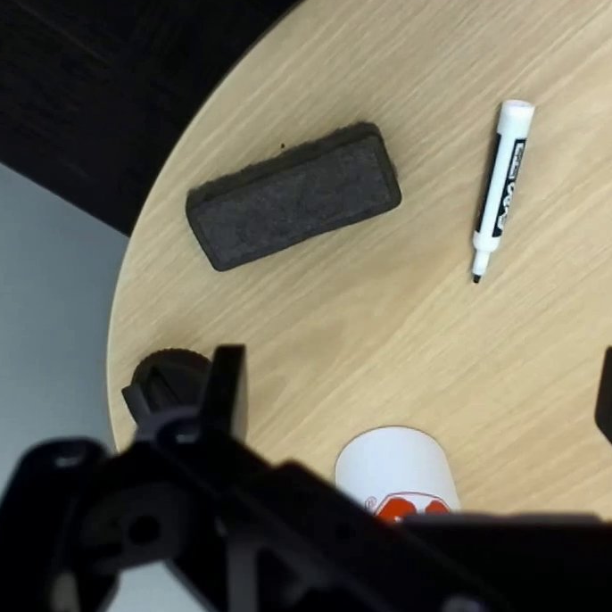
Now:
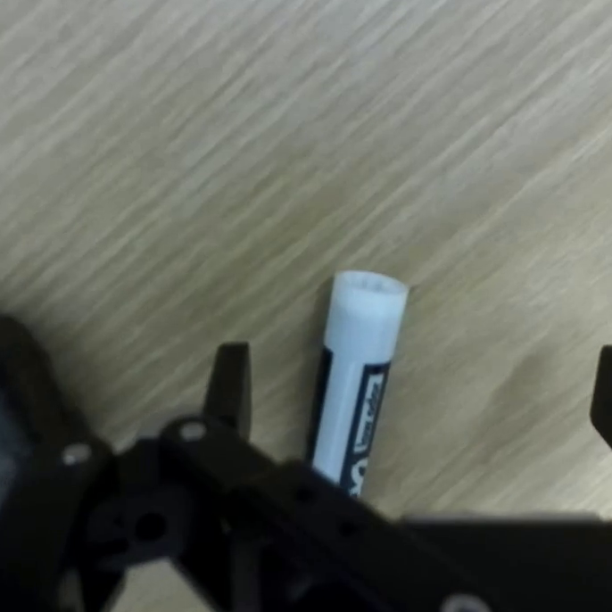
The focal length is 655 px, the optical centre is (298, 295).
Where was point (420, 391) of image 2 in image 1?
[539, 155]
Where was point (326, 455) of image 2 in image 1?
[496, 182]
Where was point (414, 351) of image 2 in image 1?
[537, 136]
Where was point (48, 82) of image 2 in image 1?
[392, 27]
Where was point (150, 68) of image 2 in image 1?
[431, 18]
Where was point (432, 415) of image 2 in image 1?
[544, 167]
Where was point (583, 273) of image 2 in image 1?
out of view
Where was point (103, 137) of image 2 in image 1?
[411, 48]
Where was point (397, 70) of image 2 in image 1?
[533, 9]
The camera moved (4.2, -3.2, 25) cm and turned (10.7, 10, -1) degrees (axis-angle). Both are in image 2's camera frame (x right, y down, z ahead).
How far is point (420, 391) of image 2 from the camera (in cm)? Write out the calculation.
Match in image 1: (539, 155)
Lens distortion: small
With the camera's turn undone = (539, 155) rotated by (-10.7, -10, 1) degrees = (413, 286)
Shift in y = 286 - 391 = -105 px
Pixels from centre = 286 - 295 = -9 px
Depth = (focal length · move down - pixels from centre · move ahead) / shift = (655 · (-3.2) - (-9) · 25) / (-105) = (-2096 - (-225)) / (-105) = -1871 / (-105) = 17.8 cm
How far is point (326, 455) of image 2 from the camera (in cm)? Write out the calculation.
Match in image 1: (496, 182)
Lens distortion: small
With the camera's turn undone = (496, 182) rotated by (-10.7, -10, 1) degrees = (375, 310)
Shift in y = 310 - 455 = -145 px
Pixels from centre = 310 - 295 = 15 px
Depth = (focal length · move down - pixels from centre · move ahead) / shift = (655 · (-3.2) - 15 · 25) / (-145) = (-2096 - 375) / (-145) = -2471 / (-145) = 17.0 cm
